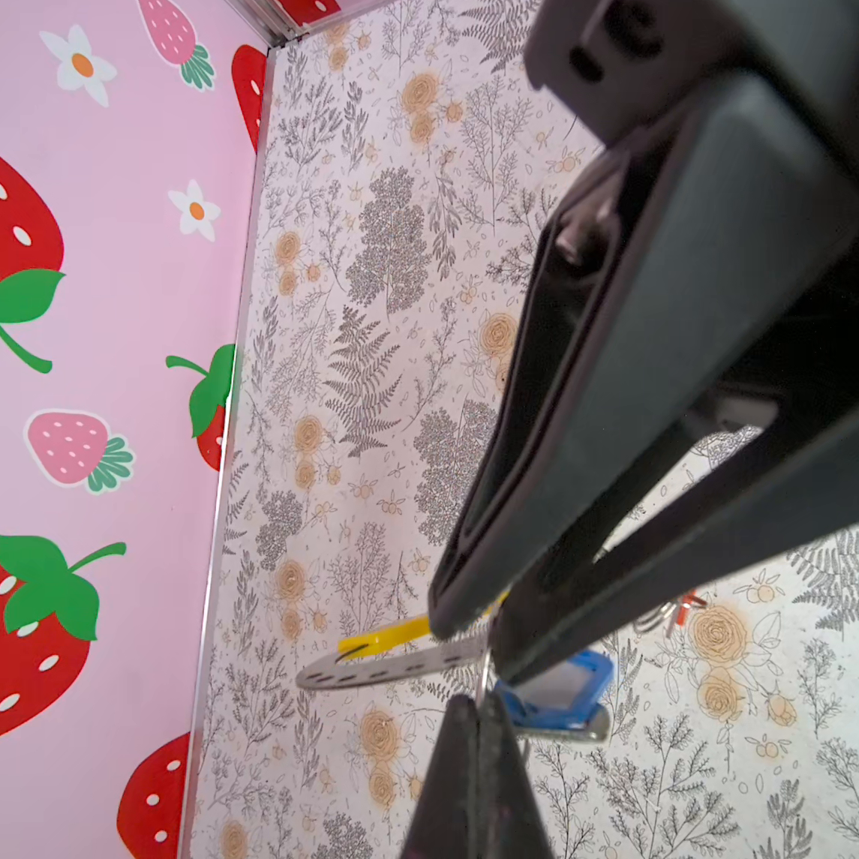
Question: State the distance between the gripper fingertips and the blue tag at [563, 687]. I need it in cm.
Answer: 3.5 cm

